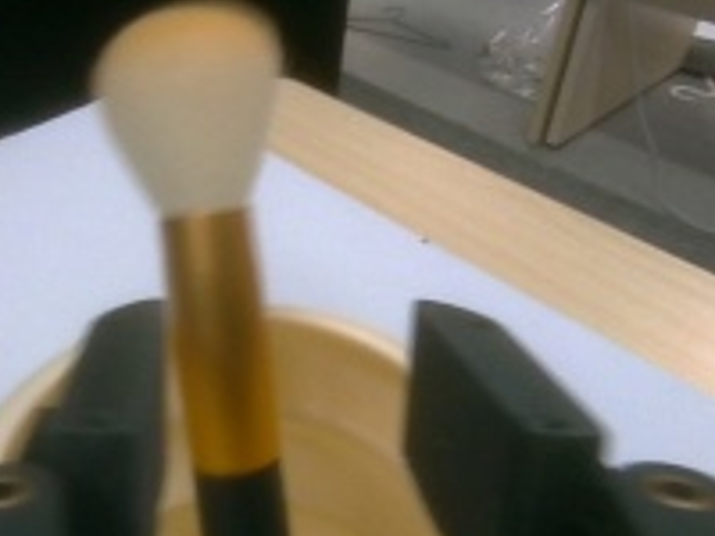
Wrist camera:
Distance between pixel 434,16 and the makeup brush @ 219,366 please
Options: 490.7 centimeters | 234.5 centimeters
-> 234.5 centimeters
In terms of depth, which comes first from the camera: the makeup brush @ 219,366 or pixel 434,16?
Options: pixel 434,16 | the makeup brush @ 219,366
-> the makeup brush @ 219,366
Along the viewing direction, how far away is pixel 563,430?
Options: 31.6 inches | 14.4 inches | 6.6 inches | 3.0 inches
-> 3.0 inches
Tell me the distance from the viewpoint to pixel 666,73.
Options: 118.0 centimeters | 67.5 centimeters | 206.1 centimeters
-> 206.1 centimeters
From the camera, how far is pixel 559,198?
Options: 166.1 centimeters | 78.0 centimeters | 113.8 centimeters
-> 166.1 centimeters
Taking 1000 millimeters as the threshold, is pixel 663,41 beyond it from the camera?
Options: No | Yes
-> Yes
